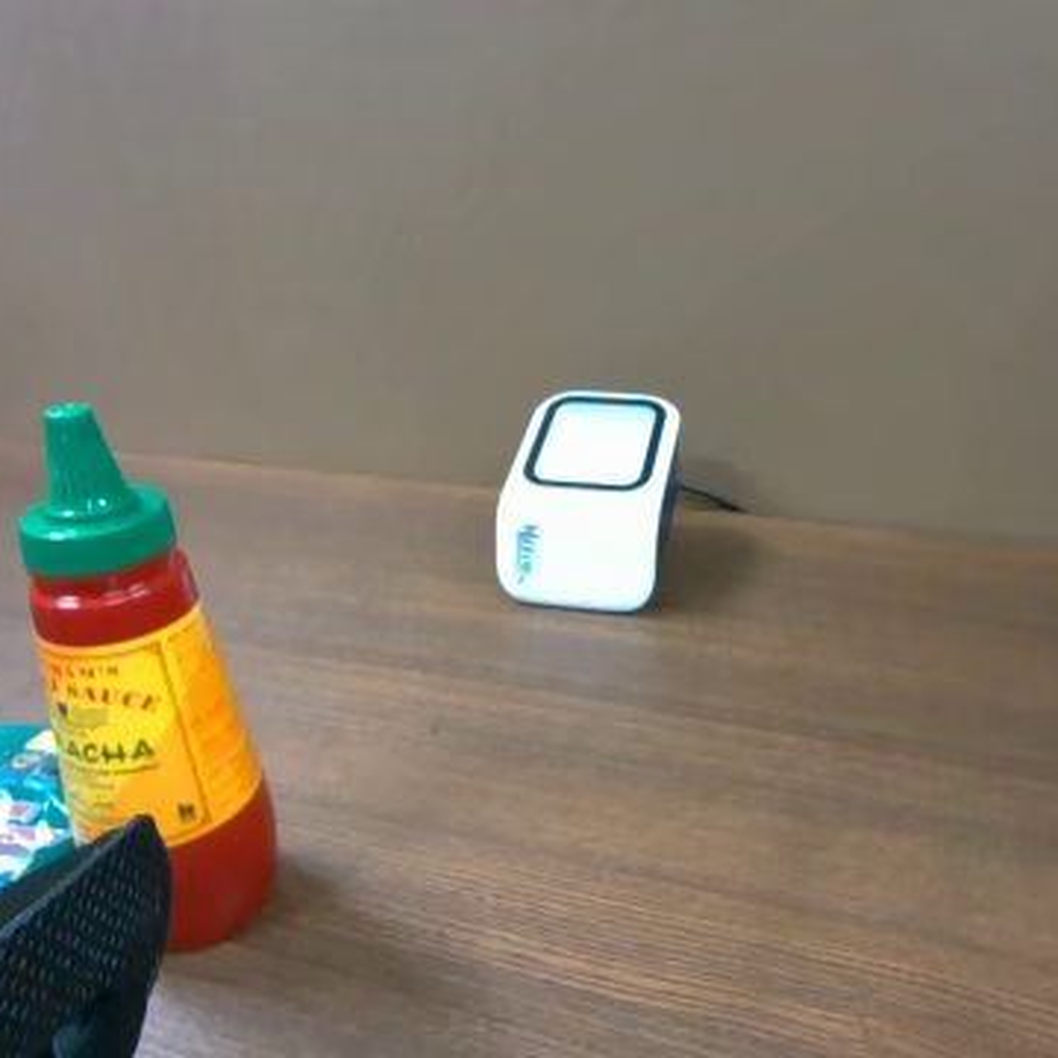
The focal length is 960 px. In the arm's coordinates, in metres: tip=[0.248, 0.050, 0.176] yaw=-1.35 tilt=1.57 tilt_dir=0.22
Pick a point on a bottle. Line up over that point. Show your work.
Bottle: pixel (157, 759)
Spot straight below the gripper: below the image
Error right in the image ≈ -0.142 m
Error up in the image ≈ 0.157 m
Image right, in the arm's axes = (cos(yaw), sin(yaw)) = (cos(-1.35), sin(-1.35)) = (0.219, -0.976)
Image up, in the arm's axes = (-sin(yaw), cos(yaw)) = (0.976, 0.219)
Move = error right × image right + error up × image up = -0.142 × (0.219, -0.976) + 0.157 × (0.976, 0.219) = (0.122, 0.173) m
Goal = tip + move = (0.248, 0.050) + (0.122, 0.173) = (0.370, 0.223) m
Distance to move = √(0.122² + 0.173²) = 0.212 m
Lined up already (within 0.02 m)? 0.212 ≥ 0.02, so no
